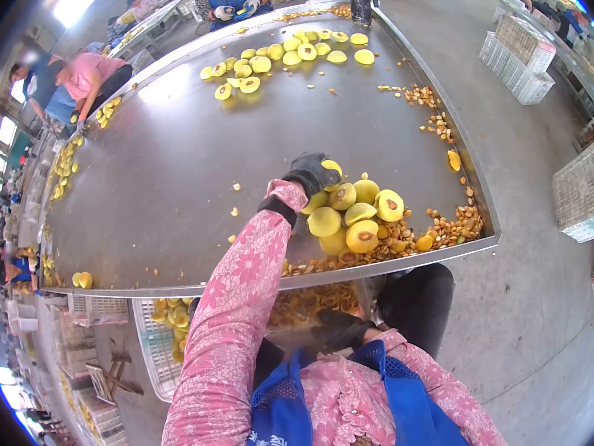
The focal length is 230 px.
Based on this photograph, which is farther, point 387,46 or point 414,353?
point 387,46

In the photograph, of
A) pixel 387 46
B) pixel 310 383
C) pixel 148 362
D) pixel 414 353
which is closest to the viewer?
pixel 310 383

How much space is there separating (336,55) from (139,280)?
0.902 meters

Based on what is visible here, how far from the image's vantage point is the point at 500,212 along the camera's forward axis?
681 millimetres

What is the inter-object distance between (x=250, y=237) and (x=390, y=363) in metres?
0.272

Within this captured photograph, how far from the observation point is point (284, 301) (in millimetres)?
757

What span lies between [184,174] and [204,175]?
0.076 meters

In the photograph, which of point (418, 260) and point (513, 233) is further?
point (513, 233)

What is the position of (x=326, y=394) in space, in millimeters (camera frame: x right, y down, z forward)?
(33, 212, 221)

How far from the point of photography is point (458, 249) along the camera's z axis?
0.338 meters

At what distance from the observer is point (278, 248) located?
330mm

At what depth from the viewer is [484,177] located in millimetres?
355

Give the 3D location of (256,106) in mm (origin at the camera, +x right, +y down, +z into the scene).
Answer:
(-117, -329, 580)

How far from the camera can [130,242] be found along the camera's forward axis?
22.28 inches

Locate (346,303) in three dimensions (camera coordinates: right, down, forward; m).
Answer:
(0.160, 0.262, 0.696)

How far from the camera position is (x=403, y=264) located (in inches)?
14.31

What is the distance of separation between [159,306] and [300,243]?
2.266 ft

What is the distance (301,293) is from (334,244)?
37.1 centimetres

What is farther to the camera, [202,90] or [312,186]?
[202,90]

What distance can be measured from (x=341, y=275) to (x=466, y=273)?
653 mm

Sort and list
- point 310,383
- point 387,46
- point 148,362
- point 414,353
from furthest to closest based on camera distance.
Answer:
point 148,362 → point 387,46 → point 414,353 → point 310,383

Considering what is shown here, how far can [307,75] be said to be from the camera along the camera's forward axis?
58.0 cm

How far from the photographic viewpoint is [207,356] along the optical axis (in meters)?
0.192
